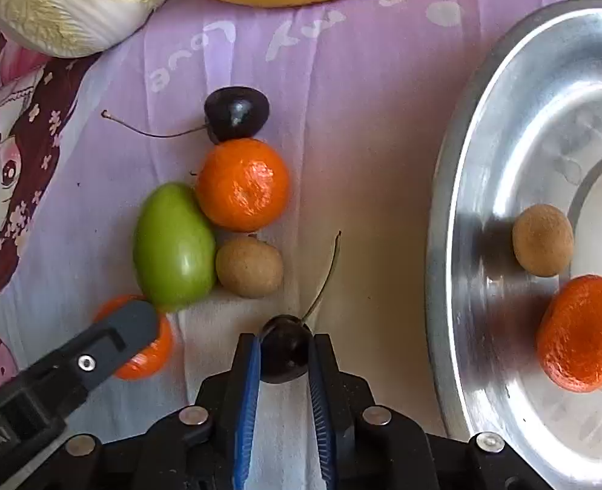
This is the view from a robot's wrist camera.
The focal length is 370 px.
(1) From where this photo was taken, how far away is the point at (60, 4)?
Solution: 13.1 centimeters
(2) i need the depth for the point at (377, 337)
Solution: 13.8 centimeters
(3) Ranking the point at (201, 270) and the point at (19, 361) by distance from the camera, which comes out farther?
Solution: the point at (19, 361)
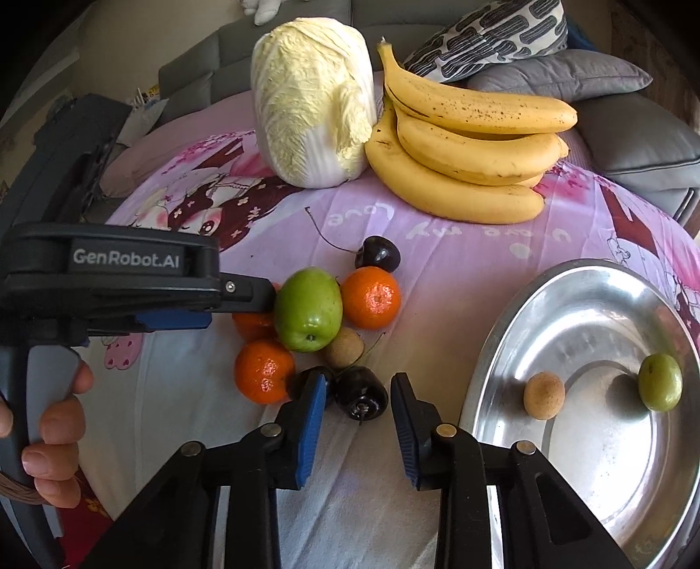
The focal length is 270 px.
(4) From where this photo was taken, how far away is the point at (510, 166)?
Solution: 16.2 centimeters
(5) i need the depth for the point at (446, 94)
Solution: 14.9 centimeters
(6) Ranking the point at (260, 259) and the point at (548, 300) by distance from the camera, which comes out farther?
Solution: the point at (260, 259)
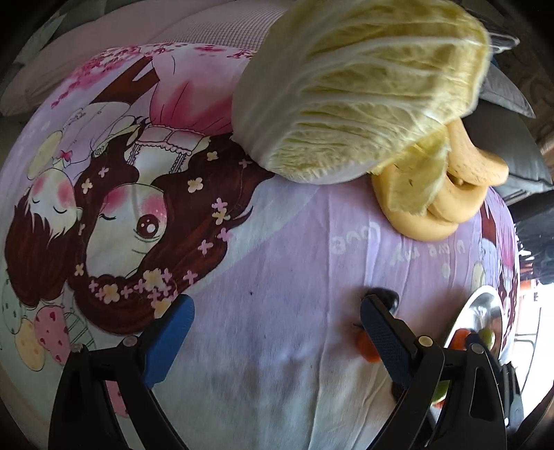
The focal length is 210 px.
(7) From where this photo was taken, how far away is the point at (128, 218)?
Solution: 14.0 centimeters
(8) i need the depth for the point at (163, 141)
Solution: 15.5 centimeters
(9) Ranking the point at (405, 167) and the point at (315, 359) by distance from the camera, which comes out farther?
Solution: the point at (315, 359)
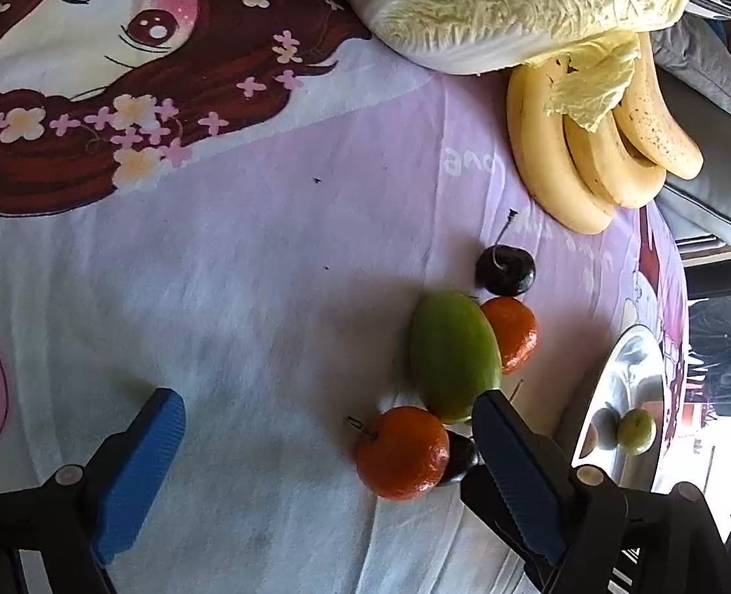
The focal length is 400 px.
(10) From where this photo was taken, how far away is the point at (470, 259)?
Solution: 19.1 centimeters
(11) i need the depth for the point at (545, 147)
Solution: 20.3 centimeters
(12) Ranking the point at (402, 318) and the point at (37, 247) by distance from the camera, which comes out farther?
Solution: the point at (402, 318)
